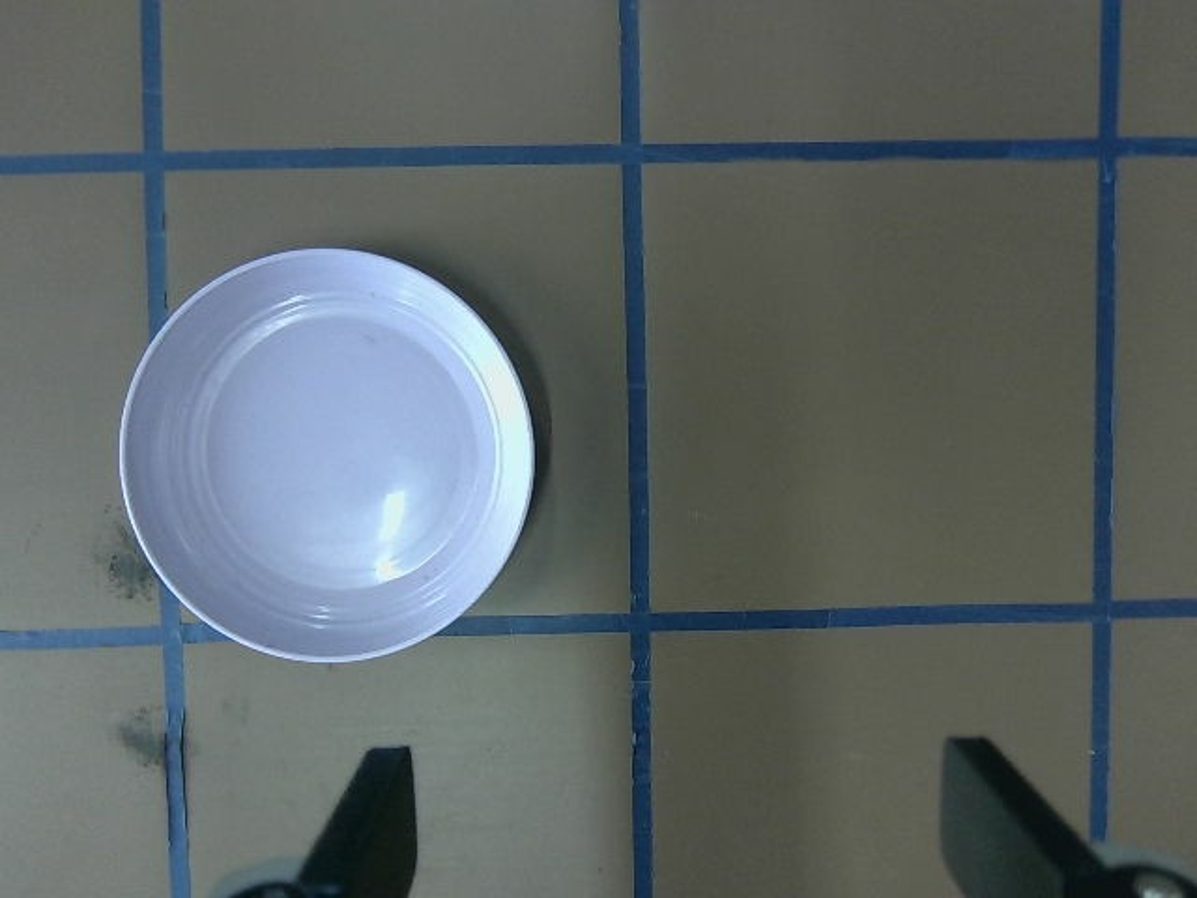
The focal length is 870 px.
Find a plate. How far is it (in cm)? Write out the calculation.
Position in the image: (326, 425)
Edge pixels: (120, 455), (533, 455)
Span in pixels = 533 - 120 = 413 px
Actual span ≈ 19.8 cm
Distance = focal length · actual span / span in pixels = 870 · 19.8 / 413 = 41.7 cm
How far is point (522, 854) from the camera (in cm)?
45.1
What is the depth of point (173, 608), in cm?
44.3
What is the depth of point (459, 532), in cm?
44.0
